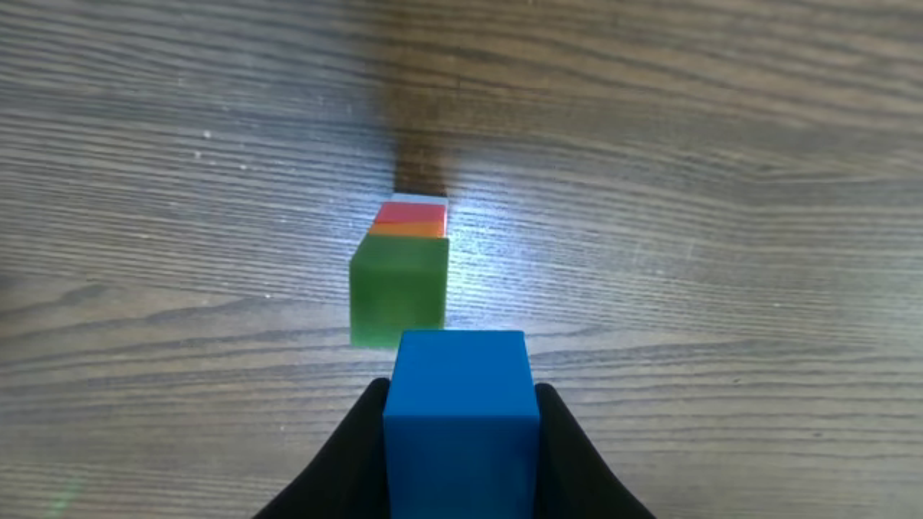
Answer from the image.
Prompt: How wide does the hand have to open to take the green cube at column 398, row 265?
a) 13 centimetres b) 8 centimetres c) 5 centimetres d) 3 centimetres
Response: d

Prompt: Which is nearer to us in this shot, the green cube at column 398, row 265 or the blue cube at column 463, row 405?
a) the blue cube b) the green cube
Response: a

